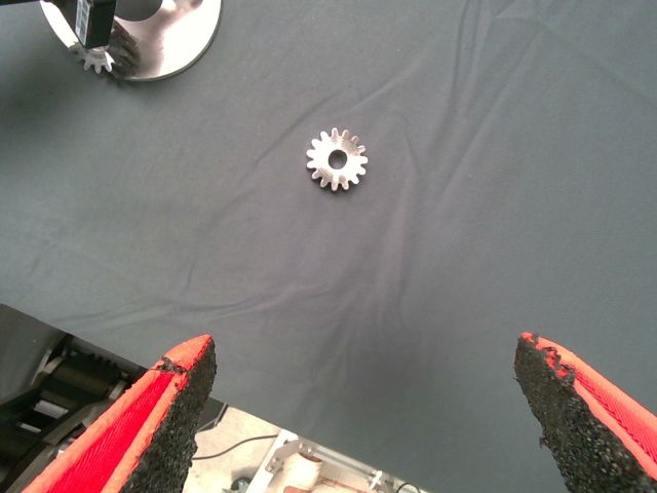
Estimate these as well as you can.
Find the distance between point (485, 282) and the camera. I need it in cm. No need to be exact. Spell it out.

thirty-eight centimetres

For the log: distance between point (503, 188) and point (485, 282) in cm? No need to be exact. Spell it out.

nine centimetres

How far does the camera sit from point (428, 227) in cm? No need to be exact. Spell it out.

thirty-seven centimetres

